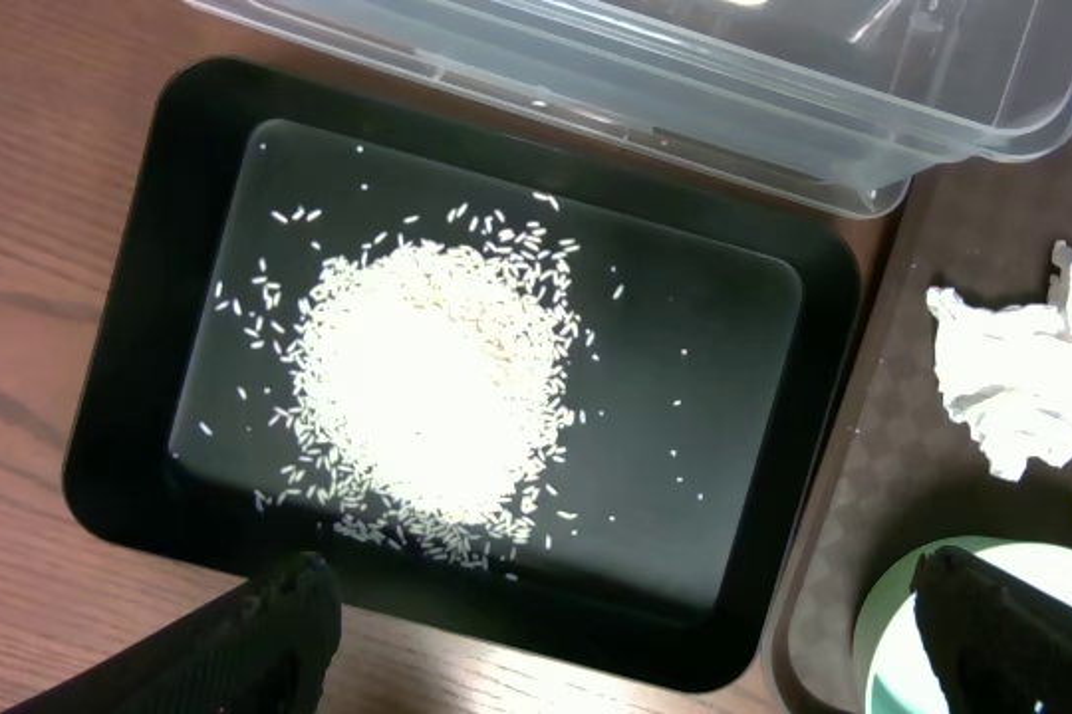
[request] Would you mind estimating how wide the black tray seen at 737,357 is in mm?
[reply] About 277mm
